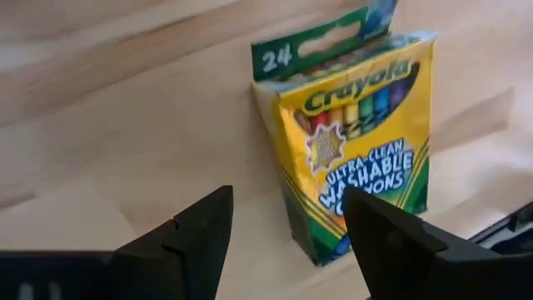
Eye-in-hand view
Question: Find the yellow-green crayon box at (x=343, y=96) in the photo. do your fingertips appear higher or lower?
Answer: lower

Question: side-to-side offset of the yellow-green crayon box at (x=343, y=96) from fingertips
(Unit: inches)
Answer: 1.0 right

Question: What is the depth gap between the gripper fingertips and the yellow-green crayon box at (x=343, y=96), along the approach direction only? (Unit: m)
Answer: 0.029

